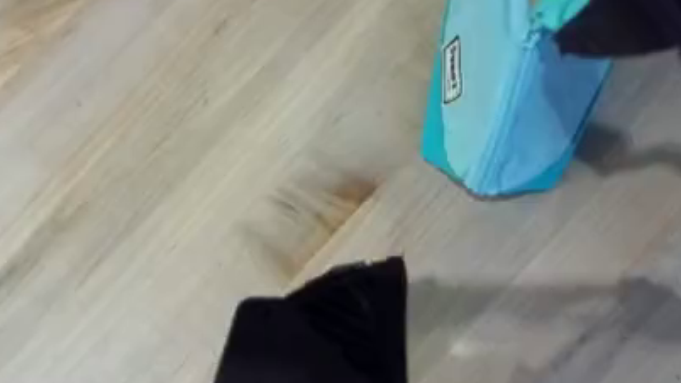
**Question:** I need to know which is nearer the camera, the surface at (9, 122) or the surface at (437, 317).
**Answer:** The surface at (437, 317).

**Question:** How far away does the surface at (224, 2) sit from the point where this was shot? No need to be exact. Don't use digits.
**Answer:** Four hundred six millimetres.

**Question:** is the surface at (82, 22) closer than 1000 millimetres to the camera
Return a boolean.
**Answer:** True

